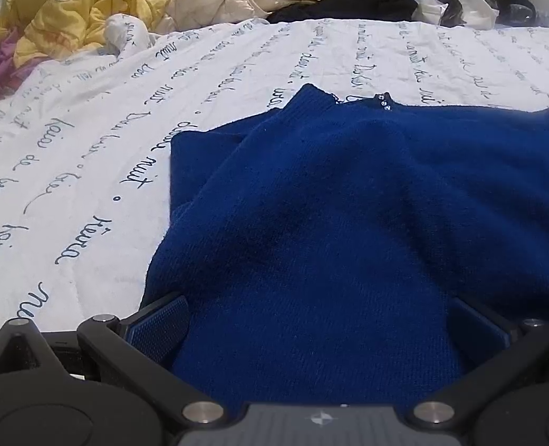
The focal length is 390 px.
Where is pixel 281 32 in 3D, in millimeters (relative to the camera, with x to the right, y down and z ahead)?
(6, -295, 561)

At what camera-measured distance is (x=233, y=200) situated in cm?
17.3

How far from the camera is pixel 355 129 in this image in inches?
7.96

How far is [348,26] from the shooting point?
563mm

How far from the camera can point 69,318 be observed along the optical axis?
0.161 m

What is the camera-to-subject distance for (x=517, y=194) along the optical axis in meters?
0.165

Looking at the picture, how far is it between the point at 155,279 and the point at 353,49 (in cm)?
41.2

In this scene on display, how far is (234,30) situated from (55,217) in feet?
1.517

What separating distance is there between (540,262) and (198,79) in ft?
1.216

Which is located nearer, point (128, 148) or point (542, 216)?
point (542, 216)

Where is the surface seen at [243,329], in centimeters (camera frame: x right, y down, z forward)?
(-1.2, 4.0, 14.4)

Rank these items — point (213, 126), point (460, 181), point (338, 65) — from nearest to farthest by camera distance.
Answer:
1. point (460, 181)
2. point (213, 126)
3. point (338, 65)

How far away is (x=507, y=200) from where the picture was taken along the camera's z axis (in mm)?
166

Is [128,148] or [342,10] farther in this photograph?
[342,10]

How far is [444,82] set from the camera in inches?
13.70

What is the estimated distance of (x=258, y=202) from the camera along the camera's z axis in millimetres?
173

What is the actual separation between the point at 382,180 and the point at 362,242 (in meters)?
0.036
